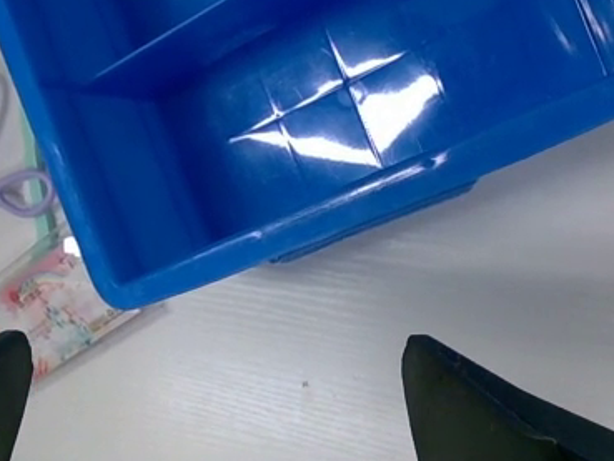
Operator: Distance from camera to the surface at (82, 423) minus distance to the surface at (376, 180): what is it (millimeters)? Roughly is fine.
Robot: 147 mm
Operator: Ranking the surface at (145, 19) and the surface at (47, 425) by distance from the camera, which comes out farther?
Robot: The surface at (47, 425)
Operator: How far does the surface at (285, 401) lie from the point of view of this shot (millimeters)? Roughly is fine.
Robot: 311 mm
Operator: What's the camera depth reading for the surface at (381, 267) (millimeters)? Roughly is fine.
Robot: 290 mm
